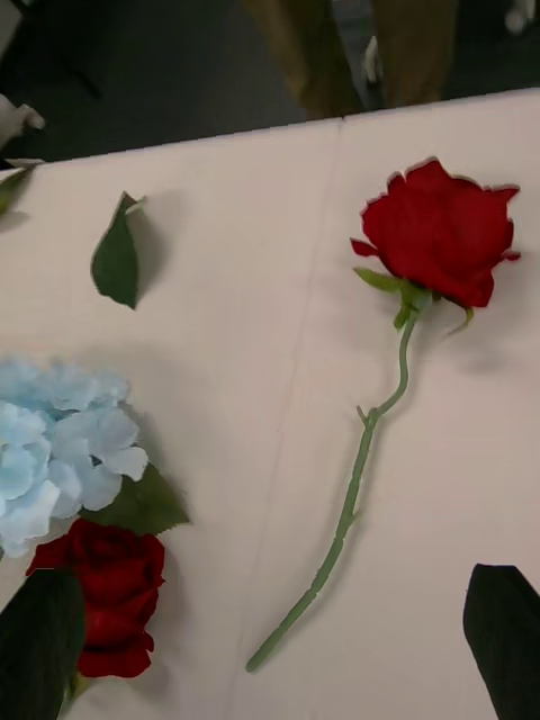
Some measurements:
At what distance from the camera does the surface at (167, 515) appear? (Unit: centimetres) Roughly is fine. Depth: 30 cm.
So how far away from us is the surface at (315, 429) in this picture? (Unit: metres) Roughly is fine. About 0.28 m.
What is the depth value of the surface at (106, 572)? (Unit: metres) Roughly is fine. Estimated at 0.25 m.
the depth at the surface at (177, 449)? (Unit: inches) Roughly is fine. Around 13 in.
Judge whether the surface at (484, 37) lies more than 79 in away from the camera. No
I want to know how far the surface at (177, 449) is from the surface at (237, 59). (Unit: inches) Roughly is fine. That's roughly 65 in.
